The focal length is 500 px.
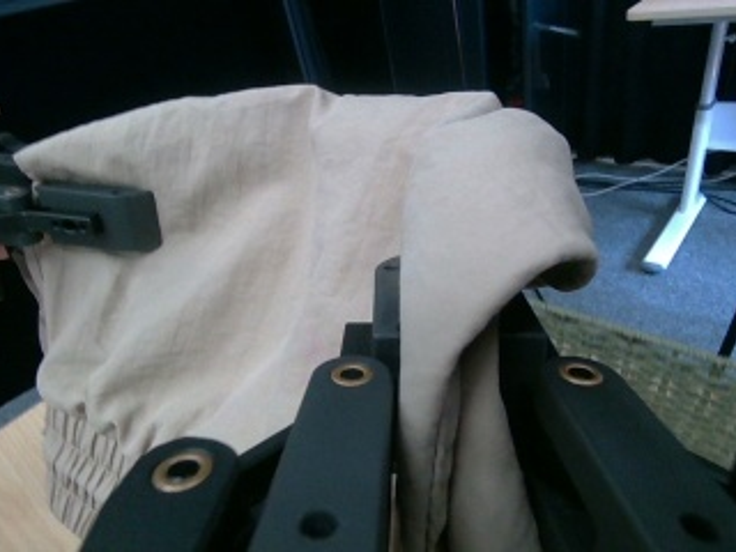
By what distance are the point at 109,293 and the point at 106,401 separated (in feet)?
0.133

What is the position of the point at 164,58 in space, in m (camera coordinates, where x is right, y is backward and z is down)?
(-0.503, -1.253, -0.539)

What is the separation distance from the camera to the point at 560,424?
6.3cm

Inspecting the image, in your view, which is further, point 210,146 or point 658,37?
point 658,37

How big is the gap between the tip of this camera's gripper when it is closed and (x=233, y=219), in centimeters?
9.2

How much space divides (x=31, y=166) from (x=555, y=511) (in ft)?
0.732

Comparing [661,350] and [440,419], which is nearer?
[440,419]

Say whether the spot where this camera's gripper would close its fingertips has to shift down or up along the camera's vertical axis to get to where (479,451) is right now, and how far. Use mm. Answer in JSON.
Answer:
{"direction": "down", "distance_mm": 18}

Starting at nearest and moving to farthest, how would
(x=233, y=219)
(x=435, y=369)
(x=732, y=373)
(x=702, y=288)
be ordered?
(x=435, y=369) → (x=233, y=219) → (x=732, y=373) → (x=702, y=288)

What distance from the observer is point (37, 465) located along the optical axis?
0.532m

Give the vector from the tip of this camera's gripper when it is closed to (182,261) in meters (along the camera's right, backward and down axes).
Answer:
(-0.079, -0.070, -0.012)

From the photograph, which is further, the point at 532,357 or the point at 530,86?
the point at 530,86

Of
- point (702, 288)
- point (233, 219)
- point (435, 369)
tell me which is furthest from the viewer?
point (702, 288)

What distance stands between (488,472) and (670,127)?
2212mm

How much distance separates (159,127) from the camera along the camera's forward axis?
18.9cm

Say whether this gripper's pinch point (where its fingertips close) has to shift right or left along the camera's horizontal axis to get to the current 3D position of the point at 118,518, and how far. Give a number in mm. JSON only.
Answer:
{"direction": "left", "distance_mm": 37}

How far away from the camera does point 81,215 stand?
189 mm

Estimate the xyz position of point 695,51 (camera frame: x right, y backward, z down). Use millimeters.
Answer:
(1137, -1674, -778)

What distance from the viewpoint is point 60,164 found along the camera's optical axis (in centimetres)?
20.0

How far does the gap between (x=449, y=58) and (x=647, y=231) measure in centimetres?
91.3

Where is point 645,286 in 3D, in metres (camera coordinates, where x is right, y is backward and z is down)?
(0.827, -1.453, 0.031)

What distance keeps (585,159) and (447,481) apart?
233.8 cm

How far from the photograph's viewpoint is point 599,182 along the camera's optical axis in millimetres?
2004

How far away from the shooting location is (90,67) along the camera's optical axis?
113.8cm

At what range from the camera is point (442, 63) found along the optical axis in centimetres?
138.1

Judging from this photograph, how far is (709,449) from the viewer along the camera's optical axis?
0.358m

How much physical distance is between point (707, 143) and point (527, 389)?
72.05 inches
